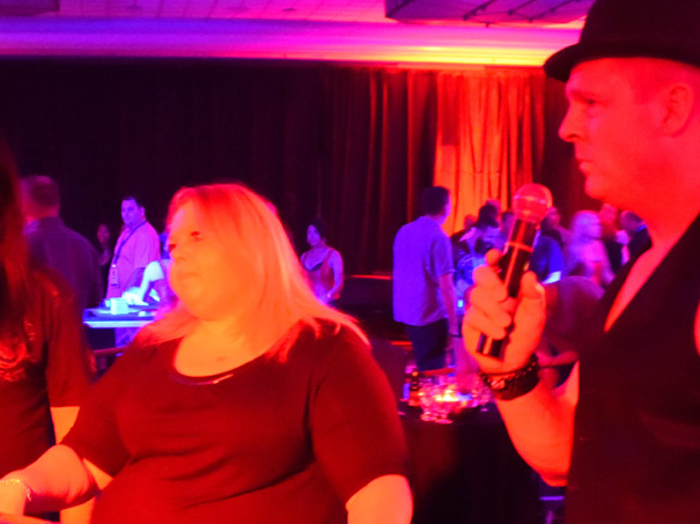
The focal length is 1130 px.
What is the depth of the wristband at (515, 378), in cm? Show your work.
Opposite edges: (486, 386), (540, 366)
Real size ≈ 7.9 cm
Size in pixels = √((540 - 486)² + (386 - 366)²) = 58 px
Depth = focal length × real size / size in pixels = 1130 × 7.9 / 58 = 153.9 cm
